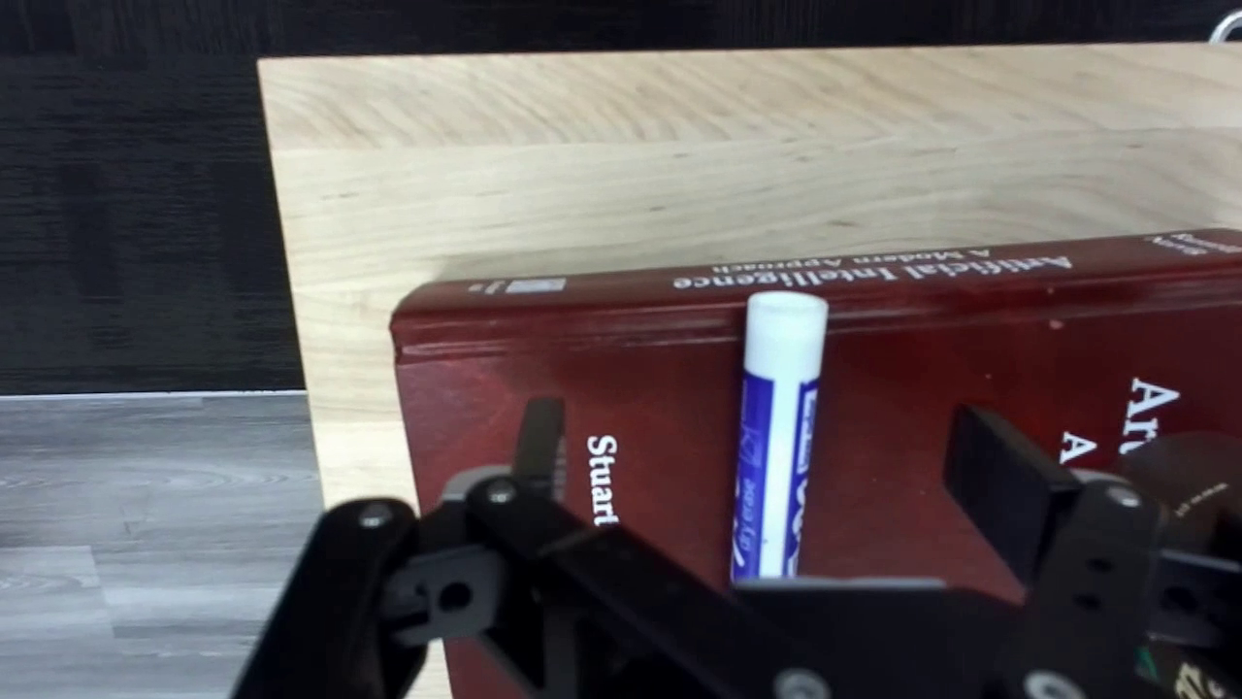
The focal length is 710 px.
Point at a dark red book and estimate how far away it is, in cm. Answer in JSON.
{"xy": [894, 409], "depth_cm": 18.8}
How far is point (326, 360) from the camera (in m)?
0.223
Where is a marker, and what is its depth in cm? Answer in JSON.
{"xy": [781, 436], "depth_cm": 17.2}
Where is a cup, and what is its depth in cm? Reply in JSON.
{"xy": [1189, 482], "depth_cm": 17.2}
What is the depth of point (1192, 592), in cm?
11.2
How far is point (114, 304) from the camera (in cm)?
108.1
